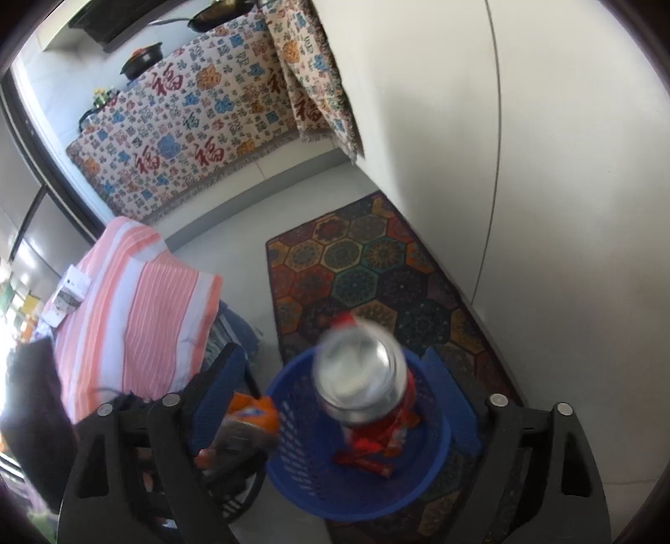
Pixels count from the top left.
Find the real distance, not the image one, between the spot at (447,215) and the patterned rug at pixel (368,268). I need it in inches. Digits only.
13.2
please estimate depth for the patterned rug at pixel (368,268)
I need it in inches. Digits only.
28.6
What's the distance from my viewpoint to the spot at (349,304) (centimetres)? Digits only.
67.5
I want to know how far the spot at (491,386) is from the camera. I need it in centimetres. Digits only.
44.2
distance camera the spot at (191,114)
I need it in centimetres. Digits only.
70.1
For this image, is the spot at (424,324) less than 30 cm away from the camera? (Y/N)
N
